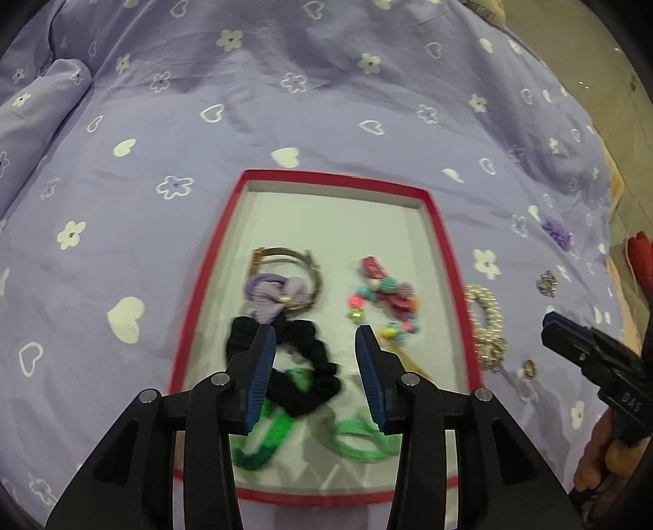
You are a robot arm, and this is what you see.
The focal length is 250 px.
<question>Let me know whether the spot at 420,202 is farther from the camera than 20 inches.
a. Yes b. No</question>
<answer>b. No</answer>
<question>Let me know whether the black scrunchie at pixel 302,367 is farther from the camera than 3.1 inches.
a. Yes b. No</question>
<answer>a. Yes</answer>
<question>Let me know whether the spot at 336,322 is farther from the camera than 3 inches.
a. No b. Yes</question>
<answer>b. Yes</answer>
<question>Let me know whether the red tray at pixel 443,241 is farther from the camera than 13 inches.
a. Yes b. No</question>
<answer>b. No</answer>
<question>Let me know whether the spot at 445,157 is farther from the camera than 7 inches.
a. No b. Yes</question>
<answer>b. Yes</answer>
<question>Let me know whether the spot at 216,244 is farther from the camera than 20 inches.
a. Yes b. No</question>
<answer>b. No</answer>
